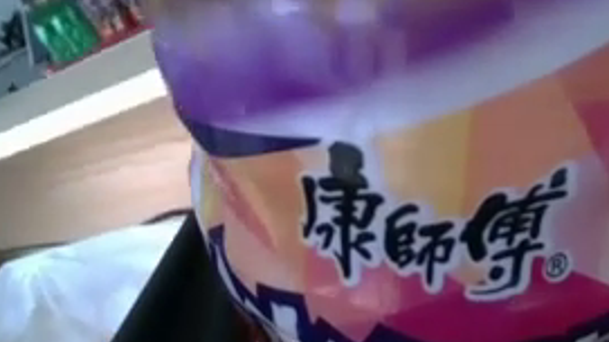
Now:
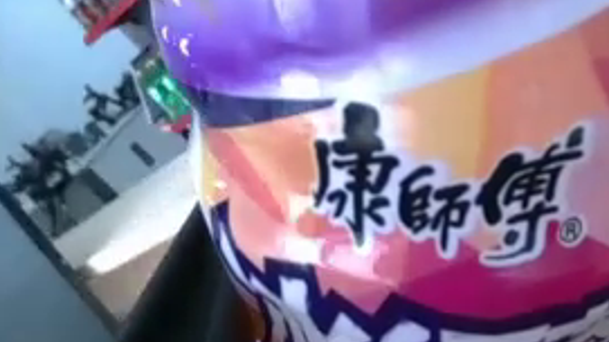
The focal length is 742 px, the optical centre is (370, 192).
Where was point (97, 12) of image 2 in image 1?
out of view
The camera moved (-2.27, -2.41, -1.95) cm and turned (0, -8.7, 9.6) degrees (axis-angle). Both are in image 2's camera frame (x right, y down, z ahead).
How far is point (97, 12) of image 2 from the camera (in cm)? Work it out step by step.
Same point in image 1: out of view, so can't triangulate
Depth ≈ 212.6 cm
